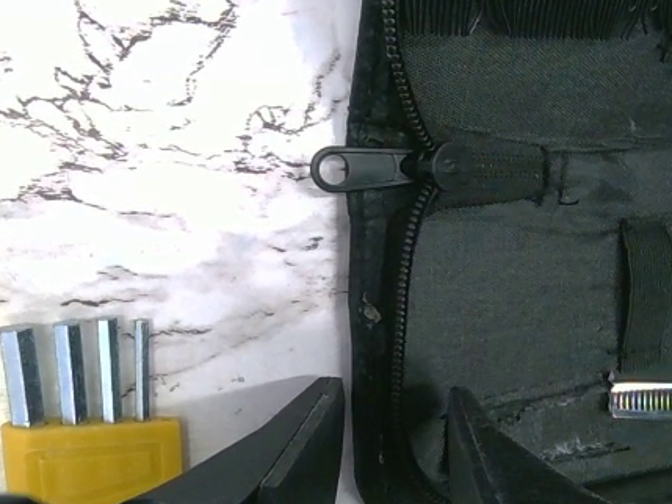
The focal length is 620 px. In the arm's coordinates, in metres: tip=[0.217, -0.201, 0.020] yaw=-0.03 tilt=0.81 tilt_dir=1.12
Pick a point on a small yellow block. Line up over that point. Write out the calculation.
Small yellow block: pixel (86, 467)
Where the gripper would land: (388, 401)
Error right in the picture ≈ -0.067 m
Error up in the picture ≈ -0.007 m
Picture right, in the arm's axes = (cos(yaw), sin(yaw)) = (cos(-0.03), sin(-0.03)) = (1.000, -0.030)
Picture up, in the arm's axes = (-sin(yaw), cos(yaw)) = (0.030, 1.000)
Move = error right · picture right + error up · picture up = -0.067 · (1.000, -0.030) + (-0.007) · (0.030, 1.000) = (-0.067, -0.005) m
Target = tip + move = (0.217, -0.201) + (-0.067, -0.005) = (0.150, -0.206) m
Length of the move = √((-0.067)² + (-0.005)²) = 0.067 m
Lined up already (within 0.02 m)? 0.067 ≥ 0.02, so no
